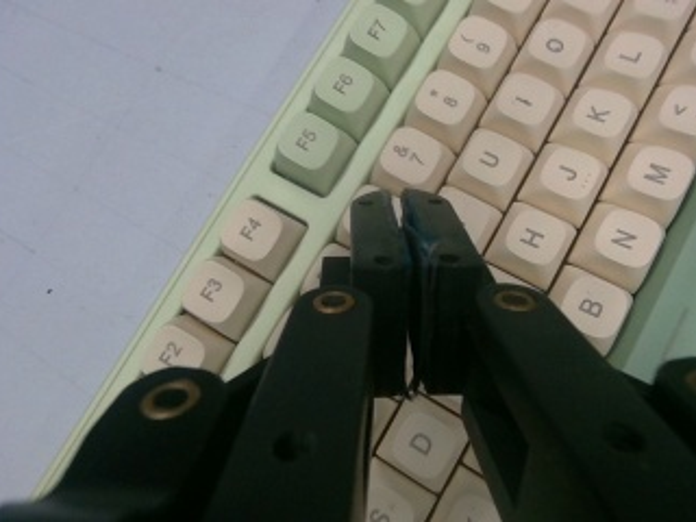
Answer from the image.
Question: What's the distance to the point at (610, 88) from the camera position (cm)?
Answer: In camera coordinates, the point at (610, 88) has a depth of 12.2 cm.

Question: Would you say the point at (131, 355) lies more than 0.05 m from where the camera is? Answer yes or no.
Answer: yes

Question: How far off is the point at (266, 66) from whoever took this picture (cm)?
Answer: In camera coordinates, the point at (266, 66) has a depth of 18.9 cm.

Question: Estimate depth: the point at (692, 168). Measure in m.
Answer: The estimated depth of the point at (692, 168) from the camera is 0.110 m.

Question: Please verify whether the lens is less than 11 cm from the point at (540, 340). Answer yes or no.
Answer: yes

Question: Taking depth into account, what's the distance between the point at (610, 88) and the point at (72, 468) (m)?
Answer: The segment joining the point at (610, 88) and the point at (72, 468) has a length of 0.140 m.

